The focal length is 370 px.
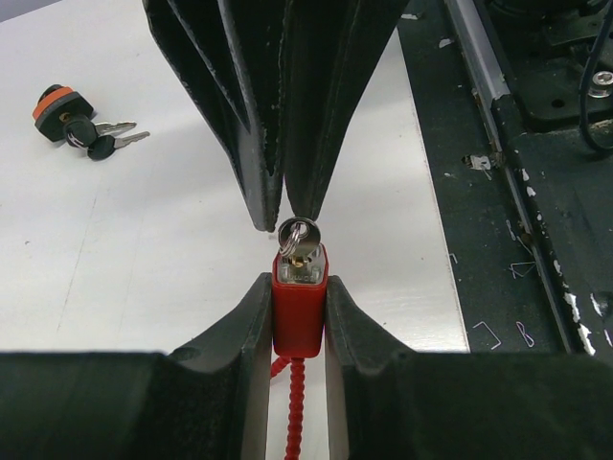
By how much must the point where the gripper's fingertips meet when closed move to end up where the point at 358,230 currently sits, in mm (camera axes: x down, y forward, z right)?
(-21, 56, 31)

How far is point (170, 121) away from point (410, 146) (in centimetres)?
19.1

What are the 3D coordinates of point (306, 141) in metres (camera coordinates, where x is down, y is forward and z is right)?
(-0.029, 0.115, -0.001)

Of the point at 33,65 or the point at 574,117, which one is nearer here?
the point at 574,117

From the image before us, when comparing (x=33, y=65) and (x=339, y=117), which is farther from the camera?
(x=33, y=65)

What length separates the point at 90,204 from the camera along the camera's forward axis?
0.909 ft

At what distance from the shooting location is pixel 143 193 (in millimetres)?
266

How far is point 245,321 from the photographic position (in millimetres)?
94

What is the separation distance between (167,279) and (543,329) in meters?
0.204

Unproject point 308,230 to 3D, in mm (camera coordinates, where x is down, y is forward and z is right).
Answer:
(-2, 128, 0)

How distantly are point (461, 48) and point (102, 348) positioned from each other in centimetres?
31.0

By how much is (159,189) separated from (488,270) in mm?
218

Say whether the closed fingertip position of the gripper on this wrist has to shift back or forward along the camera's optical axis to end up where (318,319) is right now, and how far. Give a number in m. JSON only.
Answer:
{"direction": "back", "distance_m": 0.052}

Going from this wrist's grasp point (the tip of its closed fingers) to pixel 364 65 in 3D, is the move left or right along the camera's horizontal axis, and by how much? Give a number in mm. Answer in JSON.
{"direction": "right", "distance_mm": 18}

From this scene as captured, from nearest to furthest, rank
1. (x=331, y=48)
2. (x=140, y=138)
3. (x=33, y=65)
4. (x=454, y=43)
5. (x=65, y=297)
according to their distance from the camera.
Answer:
(x=331, y=48) → (x=65, y=297) → (x=454, y=43) → (x=140, y=138) → (x=33, y=65)

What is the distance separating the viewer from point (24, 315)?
24.5 cm

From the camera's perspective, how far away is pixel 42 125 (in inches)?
12.07

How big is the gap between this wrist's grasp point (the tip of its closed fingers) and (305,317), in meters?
0.051

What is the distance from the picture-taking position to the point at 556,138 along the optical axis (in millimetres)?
195

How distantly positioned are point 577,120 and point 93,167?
13.03 inches

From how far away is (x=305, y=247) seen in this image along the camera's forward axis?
0.128 meters

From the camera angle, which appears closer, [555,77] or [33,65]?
[555,77]

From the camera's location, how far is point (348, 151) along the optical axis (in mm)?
232

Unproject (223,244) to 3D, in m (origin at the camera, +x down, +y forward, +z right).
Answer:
(0.006, 0.226, -0.052)

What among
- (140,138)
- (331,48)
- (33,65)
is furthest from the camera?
(33,65)

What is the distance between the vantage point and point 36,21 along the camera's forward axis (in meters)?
0.463

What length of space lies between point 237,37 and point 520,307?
173 millimetres
